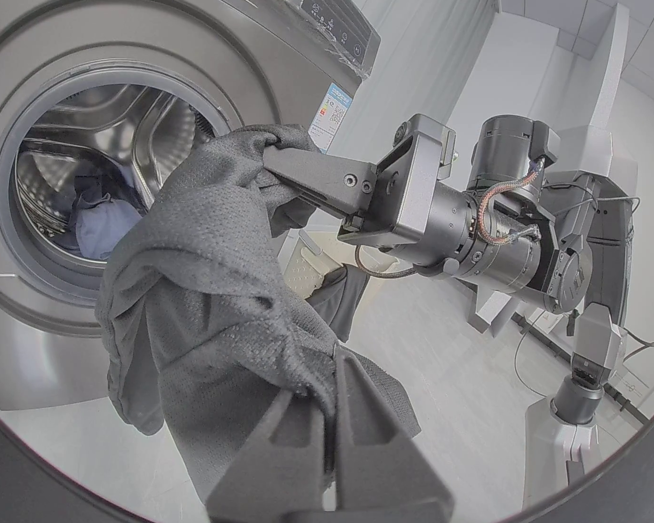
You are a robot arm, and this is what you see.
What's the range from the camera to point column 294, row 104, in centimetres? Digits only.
30.0
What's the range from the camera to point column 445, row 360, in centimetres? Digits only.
115.5
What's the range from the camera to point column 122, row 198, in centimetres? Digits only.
44.4
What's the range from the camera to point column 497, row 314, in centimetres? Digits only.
161.9
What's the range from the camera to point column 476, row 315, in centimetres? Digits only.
161.7
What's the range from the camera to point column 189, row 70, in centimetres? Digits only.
19.0
